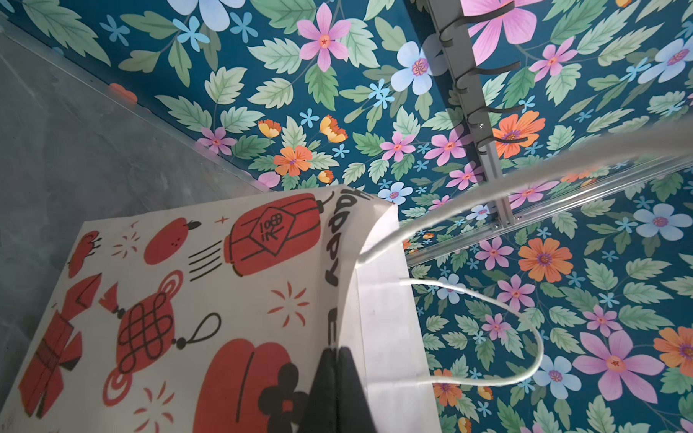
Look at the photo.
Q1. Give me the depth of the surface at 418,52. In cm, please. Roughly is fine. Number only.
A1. 38

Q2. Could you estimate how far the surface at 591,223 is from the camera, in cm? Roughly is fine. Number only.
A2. 70

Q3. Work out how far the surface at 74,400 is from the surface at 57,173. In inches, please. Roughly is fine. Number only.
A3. 9

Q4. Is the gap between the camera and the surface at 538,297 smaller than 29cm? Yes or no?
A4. No.

